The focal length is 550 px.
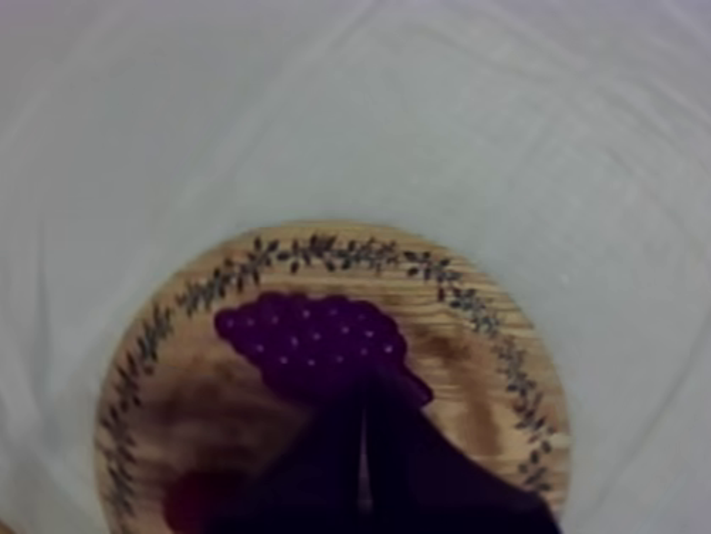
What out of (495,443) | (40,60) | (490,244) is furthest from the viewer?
(40,60)

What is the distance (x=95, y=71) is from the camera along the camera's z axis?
41.8 centimetres

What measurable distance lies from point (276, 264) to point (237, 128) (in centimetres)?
11.4

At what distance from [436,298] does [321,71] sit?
193 mm

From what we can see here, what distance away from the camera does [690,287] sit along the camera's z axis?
0.35 metres

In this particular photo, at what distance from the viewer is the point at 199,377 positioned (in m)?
0.36

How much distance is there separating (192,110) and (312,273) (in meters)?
0.17

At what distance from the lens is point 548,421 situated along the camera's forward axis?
1.094ft

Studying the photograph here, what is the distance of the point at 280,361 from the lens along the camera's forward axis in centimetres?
31.5

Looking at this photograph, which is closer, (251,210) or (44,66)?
(251,210)

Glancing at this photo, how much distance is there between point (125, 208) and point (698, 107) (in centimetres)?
47.0

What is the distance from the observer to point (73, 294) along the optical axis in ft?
1.24

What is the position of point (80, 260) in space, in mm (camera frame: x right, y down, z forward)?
(-211, -5, 384)

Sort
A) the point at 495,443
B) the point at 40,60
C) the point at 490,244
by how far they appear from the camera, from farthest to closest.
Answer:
the point at 40,60 > the point at 490,244 > the point at 495,443

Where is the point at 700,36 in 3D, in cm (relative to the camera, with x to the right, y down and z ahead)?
(31.3, -20.9, 39.3)

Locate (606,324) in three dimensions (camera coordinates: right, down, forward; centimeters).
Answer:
(17.5, 4.0, 35.2)

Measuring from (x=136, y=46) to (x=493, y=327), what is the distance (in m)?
0.37

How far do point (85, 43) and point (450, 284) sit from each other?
0.38 m

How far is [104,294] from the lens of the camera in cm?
37.8

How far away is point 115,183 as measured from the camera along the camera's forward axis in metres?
0.40

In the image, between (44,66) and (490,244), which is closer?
(490,244)

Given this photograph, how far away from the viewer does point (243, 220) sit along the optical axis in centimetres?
38.2

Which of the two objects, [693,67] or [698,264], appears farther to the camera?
[693,67]
